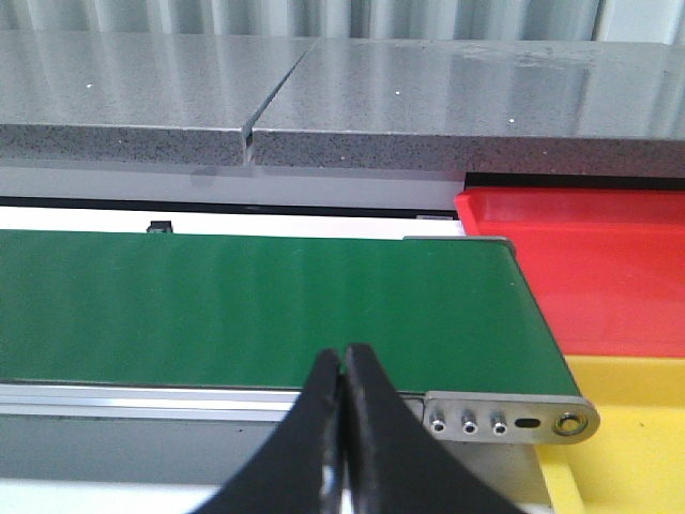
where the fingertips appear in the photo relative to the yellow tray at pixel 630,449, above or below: Above.
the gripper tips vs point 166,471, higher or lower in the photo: Higher.
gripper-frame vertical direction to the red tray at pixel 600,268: Down.
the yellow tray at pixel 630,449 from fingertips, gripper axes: Right 6.4 inches, down 5.7 inches, forward 5.8 inches.
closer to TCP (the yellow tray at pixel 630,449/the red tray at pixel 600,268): The yellow tray.
